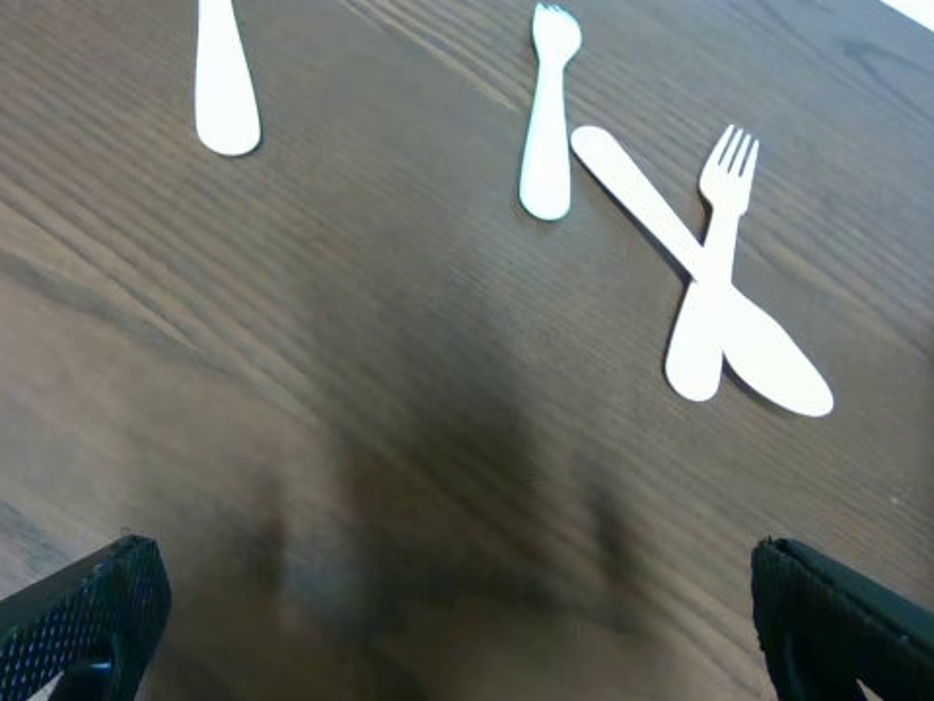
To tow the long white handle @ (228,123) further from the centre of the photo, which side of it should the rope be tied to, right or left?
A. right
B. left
B. left
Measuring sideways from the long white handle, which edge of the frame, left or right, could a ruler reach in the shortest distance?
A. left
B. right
A. left
